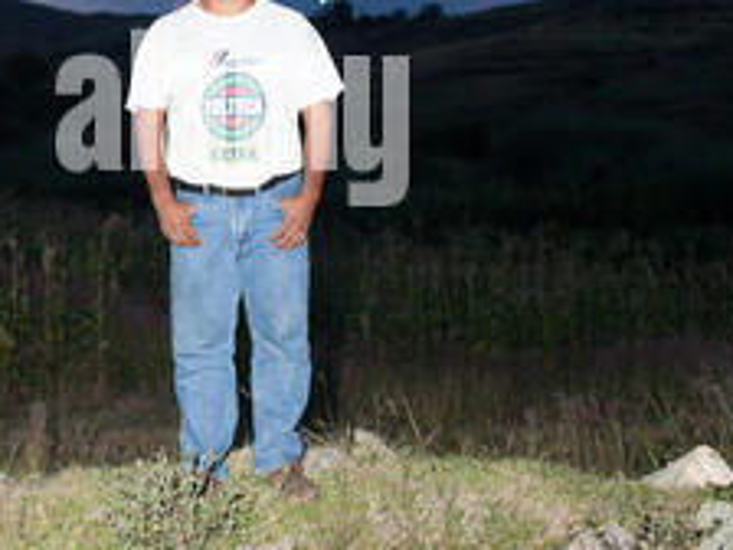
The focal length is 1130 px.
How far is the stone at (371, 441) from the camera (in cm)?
548.6
